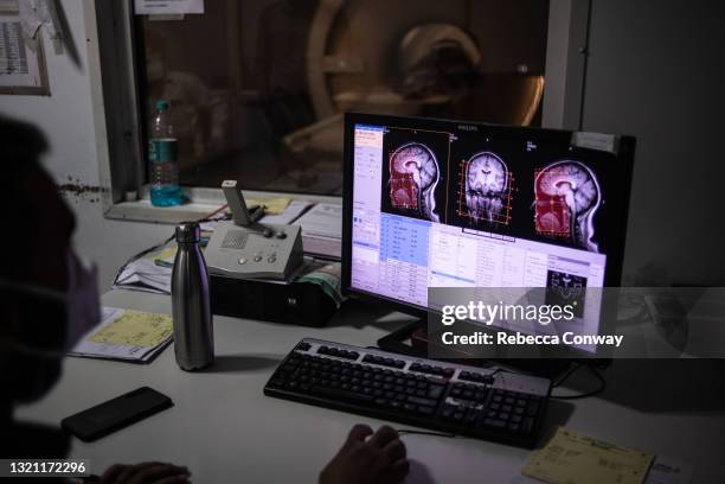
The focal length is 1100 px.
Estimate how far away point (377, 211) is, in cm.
188.5
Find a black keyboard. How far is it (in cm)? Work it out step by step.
Location: (414, 390)
Edge pixels: (276, 369), (544, 412)
Apparent size = √((544 − 276)² + (412 − 369)²) = 271 px
Physical size ≈ 42.0 cm
Depth = focal length × physical size ÷ apparent size = 1100 × 42.0 ÷ 271 = 170.5 cm
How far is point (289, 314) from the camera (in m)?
1.997
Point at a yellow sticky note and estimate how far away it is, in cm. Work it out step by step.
Location: (135, 330)
Edge pixels: (88, 338), (172, 325)
Apparent size = √((172 − 88)² + (338 − 325)²) = 85 px
Physical size ≈ 15.2 cm
Depth = focal length × physical size ÷ apparent size = 1100 × 15.2 ÷ 85 = 196.7 cm
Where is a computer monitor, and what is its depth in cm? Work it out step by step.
Location: (480, 207)
Edge pixels: (345, 209), (627, 207)
Apparent size = √((627 − 345)² + (209 − 207)²) = 282 px
Physical size ≈ 45.3 cm
Depth = focal length × physical size ÷ apparent size = 1100 × 45.3 ÷ 282 = 176.7 cm
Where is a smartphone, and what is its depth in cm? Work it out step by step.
Location: (116, 414)
Edge pixels: (66, 431), (167, 396)
Apparent size = √((167 − 66)² + (431 − 396)²) = 107 px
Physical size ≈ 16.2 cm
Depth = focal length × physical size ÷ apparent size = 1100 × 16.2 ÷ 107 = 166.5 cm
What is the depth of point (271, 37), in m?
2.424
